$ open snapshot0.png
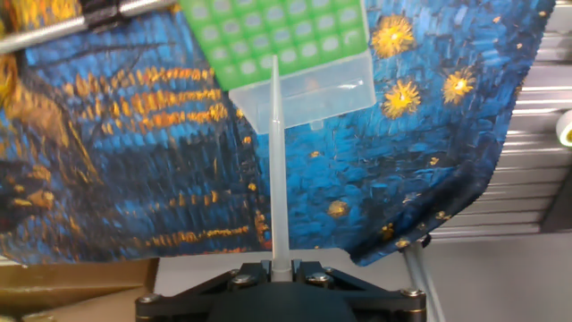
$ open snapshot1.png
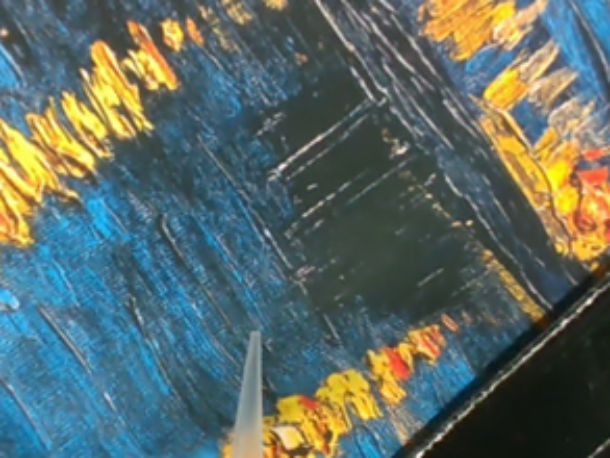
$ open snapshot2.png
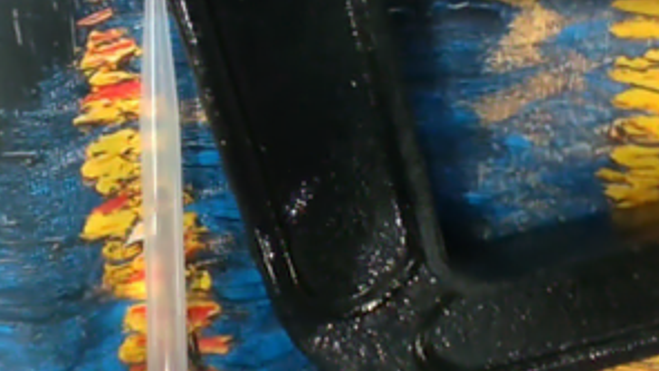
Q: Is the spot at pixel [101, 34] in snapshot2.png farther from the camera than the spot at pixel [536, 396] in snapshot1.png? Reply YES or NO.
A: NO
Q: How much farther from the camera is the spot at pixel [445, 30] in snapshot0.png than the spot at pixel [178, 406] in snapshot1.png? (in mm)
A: 199 mm
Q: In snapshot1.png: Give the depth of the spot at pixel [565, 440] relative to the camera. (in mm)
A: 270 mm
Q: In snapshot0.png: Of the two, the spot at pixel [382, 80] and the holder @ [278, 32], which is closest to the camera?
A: the holder @ [278, 32]
